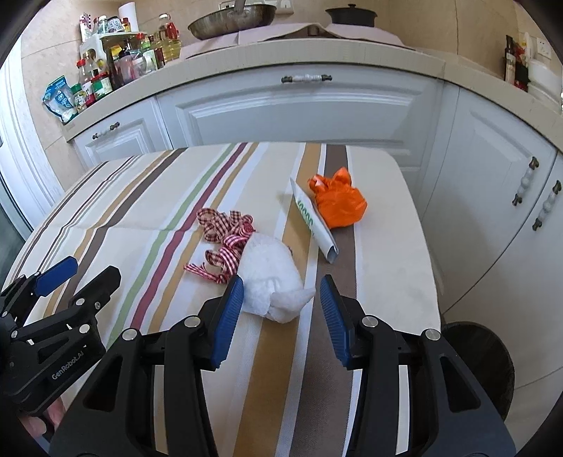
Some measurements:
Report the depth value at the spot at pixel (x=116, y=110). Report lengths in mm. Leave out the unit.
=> 417
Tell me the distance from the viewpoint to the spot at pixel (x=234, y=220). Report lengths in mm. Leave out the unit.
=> 180
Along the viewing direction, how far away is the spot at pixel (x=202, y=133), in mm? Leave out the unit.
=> 522
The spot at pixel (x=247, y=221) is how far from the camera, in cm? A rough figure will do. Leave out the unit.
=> 18
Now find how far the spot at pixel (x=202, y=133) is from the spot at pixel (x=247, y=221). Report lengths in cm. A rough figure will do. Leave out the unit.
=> 46
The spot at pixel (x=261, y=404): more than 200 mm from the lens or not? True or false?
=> false
